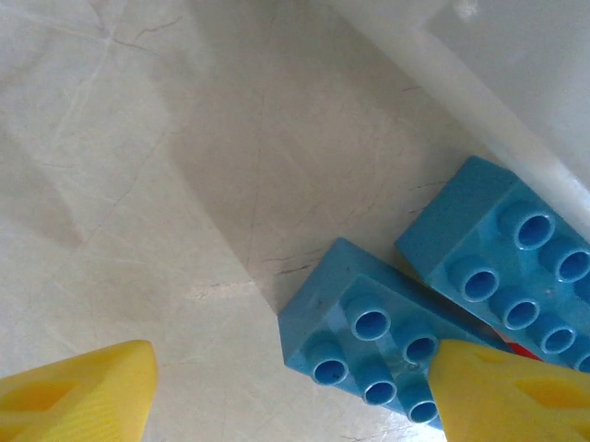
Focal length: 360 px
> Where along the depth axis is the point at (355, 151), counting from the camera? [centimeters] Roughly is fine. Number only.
9
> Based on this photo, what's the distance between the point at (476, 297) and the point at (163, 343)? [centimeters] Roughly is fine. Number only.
9
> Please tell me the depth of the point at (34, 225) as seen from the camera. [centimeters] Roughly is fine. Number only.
9
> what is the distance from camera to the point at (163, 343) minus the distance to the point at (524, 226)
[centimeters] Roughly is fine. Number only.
3
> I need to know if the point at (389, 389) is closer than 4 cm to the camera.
No.
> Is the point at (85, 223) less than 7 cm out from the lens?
No.
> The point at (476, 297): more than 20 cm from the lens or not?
No.
